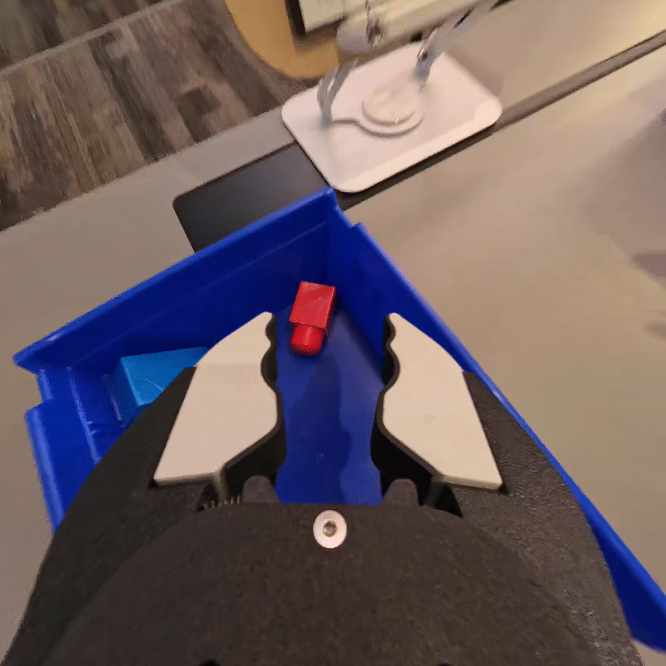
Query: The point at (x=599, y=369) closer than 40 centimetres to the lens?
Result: yes
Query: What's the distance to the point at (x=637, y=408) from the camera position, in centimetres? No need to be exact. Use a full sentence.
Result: The point at (x=637, y=408) lies at roughly 23 centimetres from the camera.
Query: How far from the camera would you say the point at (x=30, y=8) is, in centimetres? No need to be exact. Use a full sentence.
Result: Looking through the camera, the point at (x=30, y=8) is about 178 centimetres away.
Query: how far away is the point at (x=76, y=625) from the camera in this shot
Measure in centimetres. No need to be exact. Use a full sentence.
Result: From where the picture was taken, the point at (x=76, y=625) is about 4 centimetres away.
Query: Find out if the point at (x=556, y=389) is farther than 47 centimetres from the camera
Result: no
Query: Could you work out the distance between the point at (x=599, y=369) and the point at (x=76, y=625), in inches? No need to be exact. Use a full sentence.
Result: The distance of the point at (x=599, y=369) from the point at (x=76, y=625) is about 13 inches.
